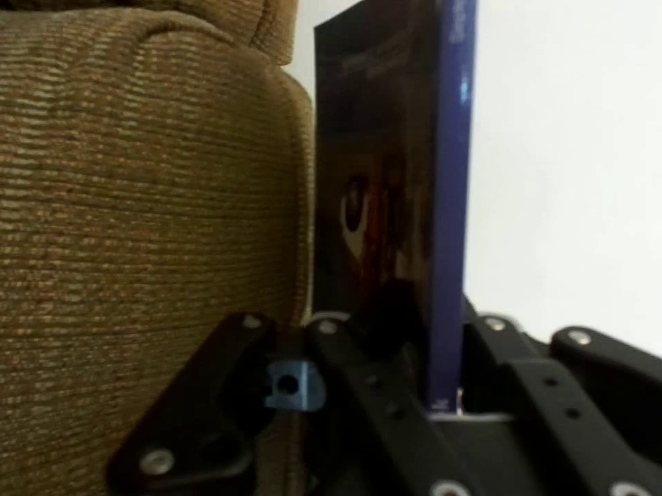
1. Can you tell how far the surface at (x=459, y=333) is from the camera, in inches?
4.5 in
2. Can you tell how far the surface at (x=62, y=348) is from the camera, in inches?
6.0 in
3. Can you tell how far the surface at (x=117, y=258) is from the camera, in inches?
6.3 in
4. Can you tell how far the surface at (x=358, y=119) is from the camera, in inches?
6.5 in
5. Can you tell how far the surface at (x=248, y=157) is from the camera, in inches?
7.6 in
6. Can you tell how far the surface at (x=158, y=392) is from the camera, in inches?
6.9 in
